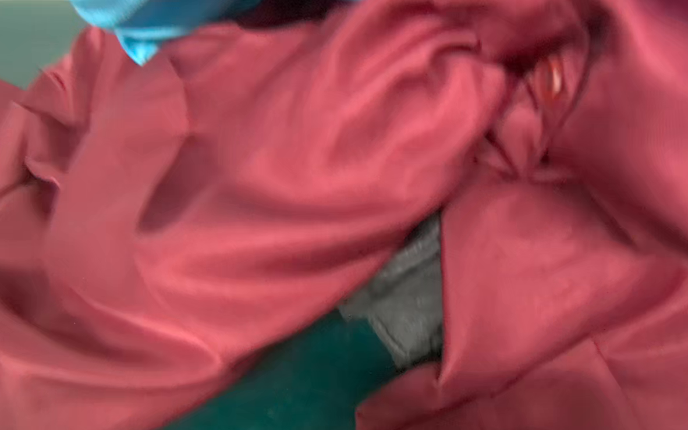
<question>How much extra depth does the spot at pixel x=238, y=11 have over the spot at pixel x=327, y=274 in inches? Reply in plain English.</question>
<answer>Around 2.9 inches, I think.</answer>
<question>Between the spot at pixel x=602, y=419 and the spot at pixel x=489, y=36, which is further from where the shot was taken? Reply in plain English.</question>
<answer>The spot at pixel x=602, y=419 is more distant.</answer>
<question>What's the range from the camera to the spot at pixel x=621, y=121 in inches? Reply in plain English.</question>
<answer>Around 2.7 inches.</answer>
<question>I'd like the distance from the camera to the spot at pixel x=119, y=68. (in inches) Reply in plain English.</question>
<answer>10.6 inches from the camera.</answer>
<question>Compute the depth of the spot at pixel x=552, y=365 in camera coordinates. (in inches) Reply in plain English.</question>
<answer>5.0 inches, roughly.</answer>
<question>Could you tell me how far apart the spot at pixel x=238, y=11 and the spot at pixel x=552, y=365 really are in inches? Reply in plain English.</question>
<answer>They're about 7.4 inches apart.</answer>
